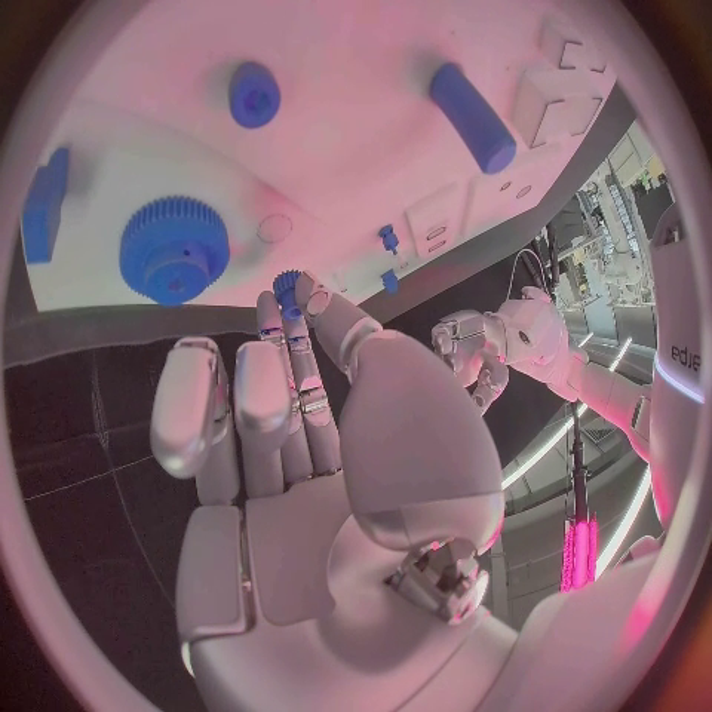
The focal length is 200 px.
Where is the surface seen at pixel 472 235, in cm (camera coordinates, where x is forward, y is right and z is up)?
(23.6, 17.7, 13.8)

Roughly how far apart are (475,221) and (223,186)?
255mm

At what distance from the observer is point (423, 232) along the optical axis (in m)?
0.176

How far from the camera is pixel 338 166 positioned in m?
0.081

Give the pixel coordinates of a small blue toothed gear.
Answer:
(289,287)

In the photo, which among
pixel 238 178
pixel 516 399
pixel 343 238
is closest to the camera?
pixel 238 178

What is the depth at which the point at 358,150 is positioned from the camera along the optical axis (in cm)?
7.5

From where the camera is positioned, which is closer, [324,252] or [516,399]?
[324,252]

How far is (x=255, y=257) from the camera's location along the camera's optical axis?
12.6cm

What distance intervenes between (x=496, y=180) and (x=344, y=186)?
143 millimetres

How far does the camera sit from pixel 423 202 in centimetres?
13.8

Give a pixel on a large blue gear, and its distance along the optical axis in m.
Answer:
(177,249), 0.067 m

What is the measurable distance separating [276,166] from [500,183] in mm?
191

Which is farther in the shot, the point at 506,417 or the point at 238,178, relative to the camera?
the point at 506,417

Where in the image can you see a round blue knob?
[254, 92]

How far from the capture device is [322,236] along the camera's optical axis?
0.140 m

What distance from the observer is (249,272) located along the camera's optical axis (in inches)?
5.40

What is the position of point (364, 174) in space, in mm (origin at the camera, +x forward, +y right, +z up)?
(92, 8, 79)

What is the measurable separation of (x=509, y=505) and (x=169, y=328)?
3.710 metres

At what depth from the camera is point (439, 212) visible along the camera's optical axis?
0.501 ft

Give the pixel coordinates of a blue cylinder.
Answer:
(473, 117)
